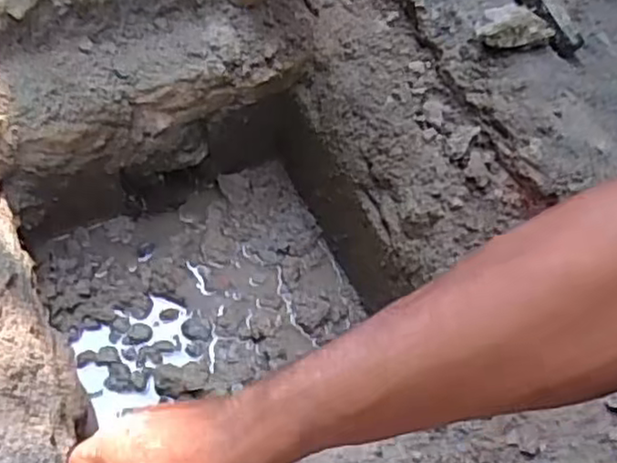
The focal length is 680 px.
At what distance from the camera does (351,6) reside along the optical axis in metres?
0.86

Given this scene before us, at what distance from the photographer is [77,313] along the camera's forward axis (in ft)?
2.80

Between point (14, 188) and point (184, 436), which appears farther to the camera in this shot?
point (14, 188)

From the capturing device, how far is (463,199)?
0.76 meters

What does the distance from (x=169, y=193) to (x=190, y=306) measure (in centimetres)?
17.6

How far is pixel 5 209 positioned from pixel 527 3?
650mm

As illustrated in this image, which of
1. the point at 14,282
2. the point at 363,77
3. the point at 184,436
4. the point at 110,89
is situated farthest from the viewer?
the point at 363,77

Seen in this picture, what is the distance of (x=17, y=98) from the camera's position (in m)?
0.71

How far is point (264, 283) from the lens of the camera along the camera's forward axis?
93.2 cm

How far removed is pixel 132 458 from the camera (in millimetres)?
365

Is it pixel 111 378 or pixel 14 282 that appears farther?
pixel 111 378

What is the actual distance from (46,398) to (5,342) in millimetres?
67

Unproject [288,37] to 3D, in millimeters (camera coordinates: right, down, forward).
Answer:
(-26, -243, 829)

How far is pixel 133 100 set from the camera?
76.4cm

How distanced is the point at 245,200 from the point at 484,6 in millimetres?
411

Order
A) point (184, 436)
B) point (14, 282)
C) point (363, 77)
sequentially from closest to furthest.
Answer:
1. point (184, 436)
2. point (14, 282)
3. point (363, 77)

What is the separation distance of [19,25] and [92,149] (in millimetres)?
162

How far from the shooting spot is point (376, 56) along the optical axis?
0.83m

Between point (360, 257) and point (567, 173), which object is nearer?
point (567, 173)

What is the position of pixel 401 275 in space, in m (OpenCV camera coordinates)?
(0.103, 0.048, 0.788)

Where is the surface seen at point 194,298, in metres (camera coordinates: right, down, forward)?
(-0.154, 0.088, 0.899)

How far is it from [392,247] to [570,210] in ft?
1.48

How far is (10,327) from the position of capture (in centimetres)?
63.9
